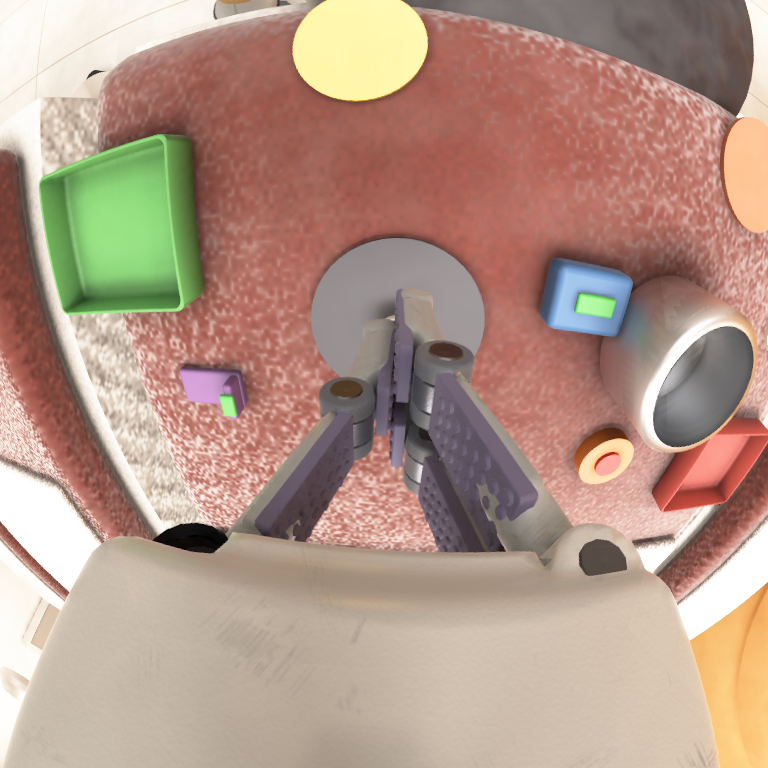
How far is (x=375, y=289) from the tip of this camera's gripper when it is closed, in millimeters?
114

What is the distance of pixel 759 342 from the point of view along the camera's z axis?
8.77 inches

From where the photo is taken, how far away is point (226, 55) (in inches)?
5.77

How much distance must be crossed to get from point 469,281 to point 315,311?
4.14 inches

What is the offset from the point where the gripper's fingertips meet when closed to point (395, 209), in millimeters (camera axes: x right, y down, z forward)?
(3, -99, 75)

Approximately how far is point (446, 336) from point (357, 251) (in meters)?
0.084

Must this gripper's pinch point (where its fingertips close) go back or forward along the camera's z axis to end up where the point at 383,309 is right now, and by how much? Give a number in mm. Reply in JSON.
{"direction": "forward", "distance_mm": 108}

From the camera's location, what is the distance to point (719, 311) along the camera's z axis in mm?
151

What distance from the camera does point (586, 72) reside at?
0.140 m

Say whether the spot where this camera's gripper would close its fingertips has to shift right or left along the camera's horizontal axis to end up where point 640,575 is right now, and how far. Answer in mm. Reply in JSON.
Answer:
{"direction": "right", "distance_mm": 30}

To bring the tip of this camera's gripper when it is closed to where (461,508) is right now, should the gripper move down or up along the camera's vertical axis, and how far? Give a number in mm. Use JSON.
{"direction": "down", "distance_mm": 38}

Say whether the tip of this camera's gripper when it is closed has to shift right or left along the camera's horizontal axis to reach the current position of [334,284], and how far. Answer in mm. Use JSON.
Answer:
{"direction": "left", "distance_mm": 36}

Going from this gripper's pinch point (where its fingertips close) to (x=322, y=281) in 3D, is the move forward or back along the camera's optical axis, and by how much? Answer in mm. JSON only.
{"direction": "forward", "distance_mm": 99}

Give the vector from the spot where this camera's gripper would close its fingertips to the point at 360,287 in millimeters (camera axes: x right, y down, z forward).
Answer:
(-19, -54, 100)

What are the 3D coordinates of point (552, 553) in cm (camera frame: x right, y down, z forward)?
(2.3, 2.3, 4.2)

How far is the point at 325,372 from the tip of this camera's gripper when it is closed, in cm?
15.1

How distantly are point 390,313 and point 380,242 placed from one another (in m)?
0.049

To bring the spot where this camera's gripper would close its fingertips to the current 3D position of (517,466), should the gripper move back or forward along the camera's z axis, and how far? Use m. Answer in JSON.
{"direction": "back", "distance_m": 0.074}

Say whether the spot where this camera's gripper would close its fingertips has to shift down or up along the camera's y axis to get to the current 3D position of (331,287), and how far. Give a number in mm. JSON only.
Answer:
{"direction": "up", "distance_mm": 55}

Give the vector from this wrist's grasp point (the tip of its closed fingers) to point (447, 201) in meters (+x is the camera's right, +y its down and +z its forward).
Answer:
(0.035, -0.104, 0.070)
